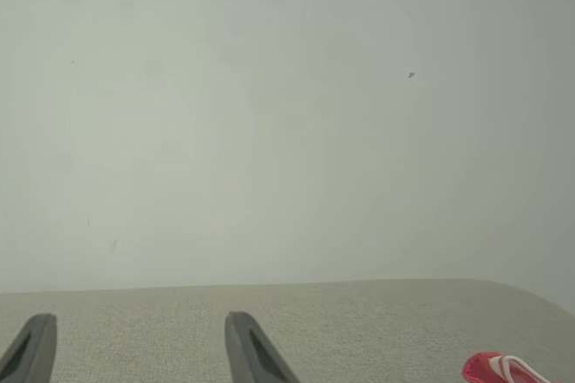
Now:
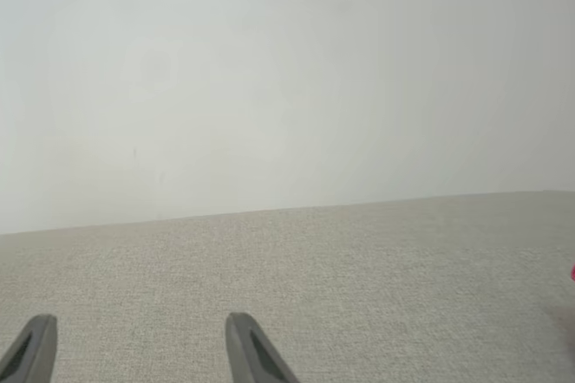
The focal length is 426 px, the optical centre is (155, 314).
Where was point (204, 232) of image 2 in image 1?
[146, 308]
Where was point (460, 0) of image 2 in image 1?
[380, 110]
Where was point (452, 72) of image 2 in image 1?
[374, 170]
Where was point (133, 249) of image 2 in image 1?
[76, 322]
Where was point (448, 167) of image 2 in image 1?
[374, 252]
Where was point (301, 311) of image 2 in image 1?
out of view
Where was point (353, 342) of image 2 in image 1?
out of view
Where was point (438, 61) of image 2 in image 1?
[362, 161]
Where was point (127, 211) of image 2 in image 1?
[78, 276]
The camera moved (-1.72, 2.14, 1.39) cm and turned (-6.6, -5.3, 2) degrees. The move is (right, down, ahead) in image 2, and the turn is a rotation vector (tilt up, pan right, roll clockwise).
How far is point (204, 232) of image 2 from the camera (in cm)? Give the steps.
In image 1: (146, 308)
Lens distortion: small
Corrected for the turn = (146, 308) rotated by (6.6, 5.3, -2) degrees = (185, 258)
Shift in y = 258 - 232 = 26 px
Pixels from centre = 258 - 314 = -56 px
Depth = (focal length · move down - pixels from centre · move ahead) / shift = (426 · 2.14 - (-56) · 1.39) / 26 = (911.64 - (-77.84)) / 26 = 989.48 / 26 = 38.1 cm
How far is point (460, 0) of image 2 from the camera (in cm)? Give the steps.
In image 1: (380, 110)
Lens distortion: too large to triangulate
Depth ≈ 41.9 cm
